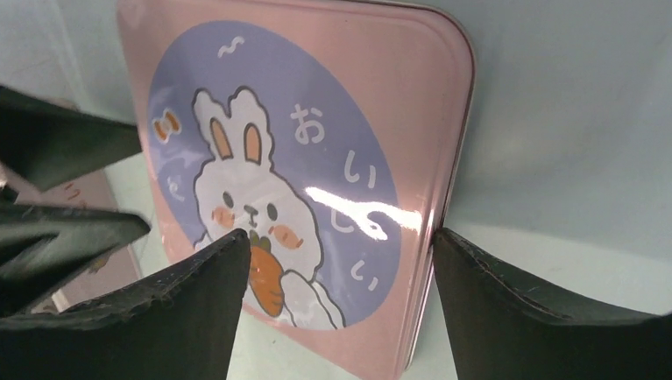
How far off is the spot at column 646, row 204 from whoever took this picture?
Maybe 0.119 metres.
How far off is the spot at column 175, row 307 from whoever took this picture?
Maybe 0.084 metres.
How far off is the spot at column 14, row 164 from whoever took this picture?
Maybe 0.218 metres.
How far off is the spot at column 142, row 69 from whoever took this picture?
Maybe 0.198 metres.
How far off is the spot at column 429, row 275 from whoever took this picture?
Maybe 0.164 metres.
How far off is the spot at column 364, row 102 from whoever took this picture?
Maybe 0.138 metres.
